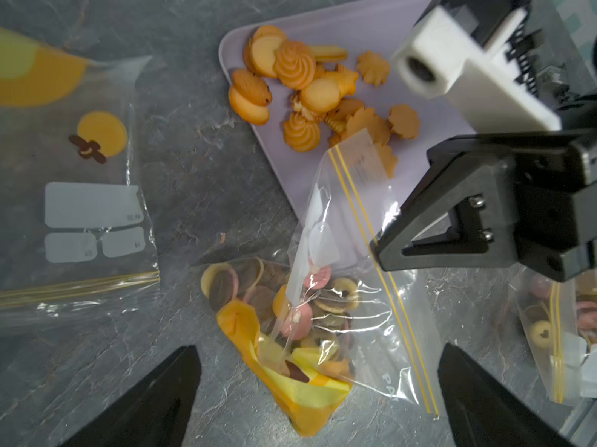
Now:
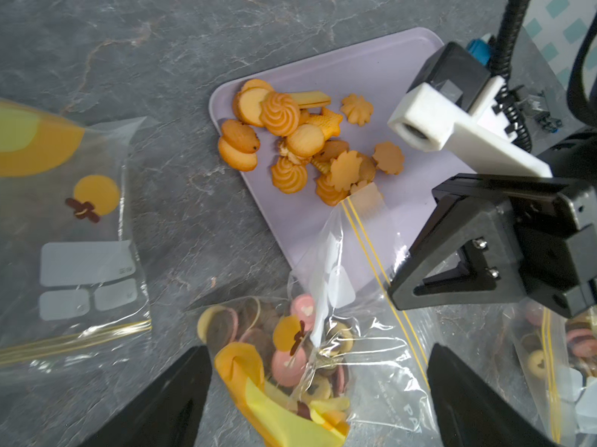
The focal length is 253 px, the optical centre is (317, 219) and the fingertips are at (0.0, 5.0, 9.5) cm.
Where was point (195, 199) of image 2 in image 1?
[204, 151]
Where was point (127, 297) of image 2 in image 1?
[135, 246]
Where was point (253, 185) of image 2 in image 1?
[265, 140]
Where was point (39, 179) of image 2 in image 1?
[40, 112]
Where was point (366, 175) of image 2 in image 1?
[380, 138]
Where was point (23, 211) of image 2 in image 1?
[24, 146]
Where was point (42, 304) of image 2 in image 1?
[48, 246]
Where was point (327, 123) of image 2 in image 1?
[343, 79]
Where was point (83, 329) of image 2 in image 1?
[90, 275]
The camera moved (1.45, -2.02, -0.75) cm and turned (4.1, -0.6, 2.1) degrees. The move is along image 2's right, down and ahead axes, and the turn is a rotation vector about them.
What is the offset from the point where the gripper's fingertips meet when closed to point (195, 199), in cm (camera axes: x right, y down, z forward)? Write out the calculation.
Match in image 1: (204, 151)
Lens distortion: small, but non-square pixels can throw off triangulation
Depth by eye ~ 25.3 cm
Right of the camera = (x - centre x) * depth / focal length = (195 - 317) * 25.3 / 253 = -12.2 cm
Down from the camera = (y - centre y) * depth / focal length = (199 - 219) * 25.3 / 253 = -2.0 cm
From the fingertips = (right, down, depth) - fingertips = (-12.2, -2.0, 25.3) - (0.0, 5.0, 9.5) = (-12.2, -7.0, 15.8) cm
If I closed now, would that point be between the fingertips? no
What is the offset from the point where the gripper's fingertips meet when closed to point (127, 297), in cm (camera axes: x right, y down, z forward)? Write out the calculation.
Match in image 1: (135, 246)
Lens distortion: small, but non-square pixels can throw off triangulation
Depth by eye ~ 19.9 cm
Right of the camera ~ -15.0 cm
Down from the camera ~ 5.8 cm
From the fingertips = (right, down, depth) - fingertips = (-15.0, 5.8, 19.9) - (0.0, 5.0, 9.5) = (-15.0, 0.8, 10.4) cm
If I closed now, would that point be between the fingertips? no
